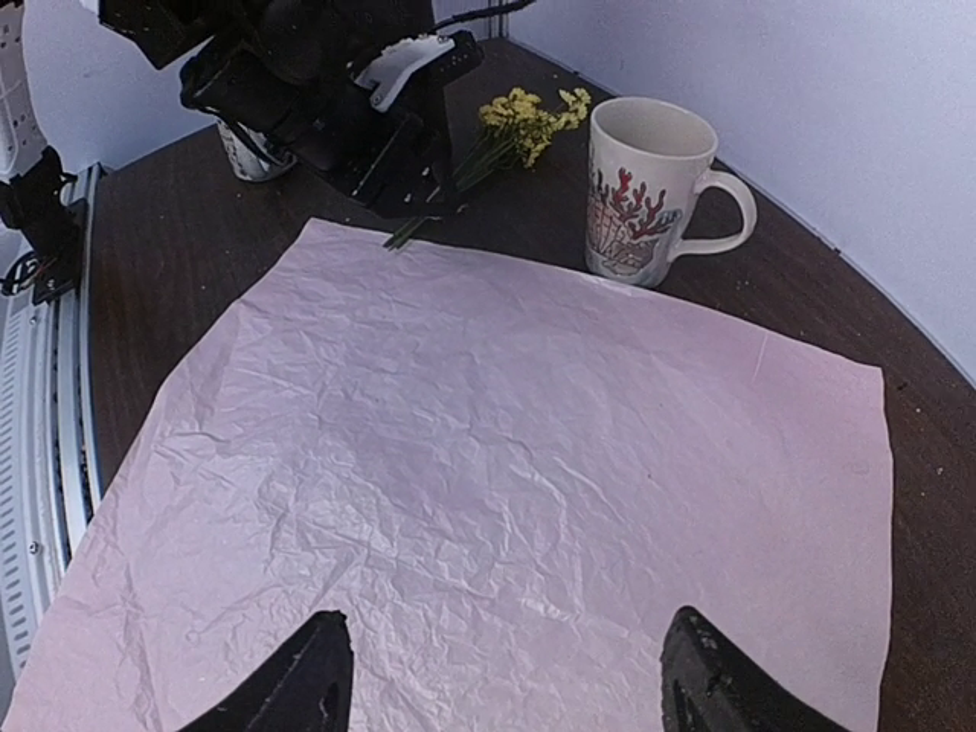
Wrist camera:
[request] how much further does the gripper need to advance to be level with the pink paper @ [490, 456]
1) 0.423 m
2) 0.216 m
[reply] 2
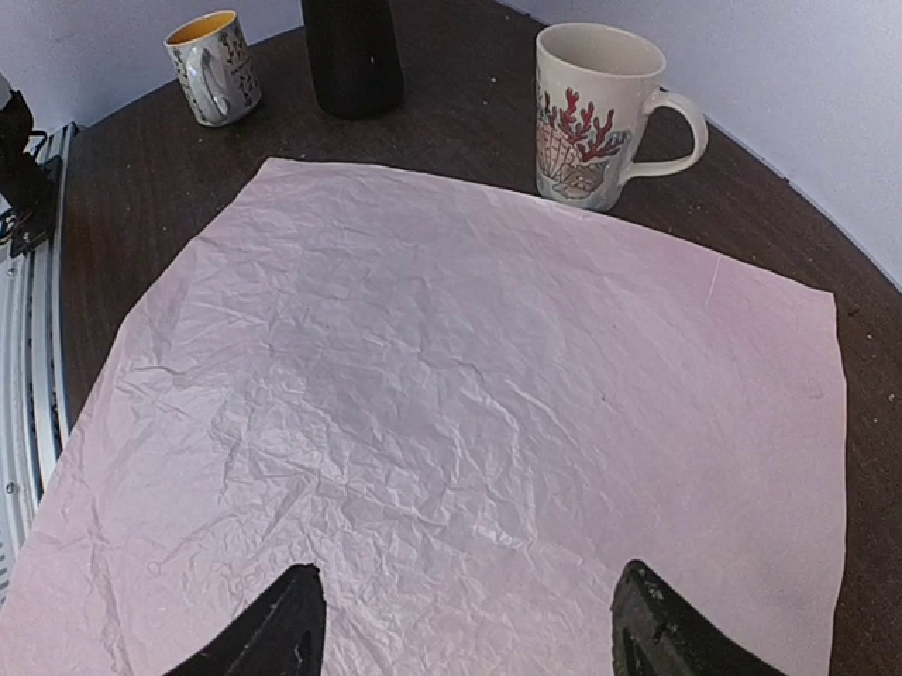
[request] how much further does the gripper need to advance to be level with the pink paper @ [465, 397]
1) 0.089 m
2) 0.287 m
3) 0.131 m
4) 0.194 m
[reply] 4
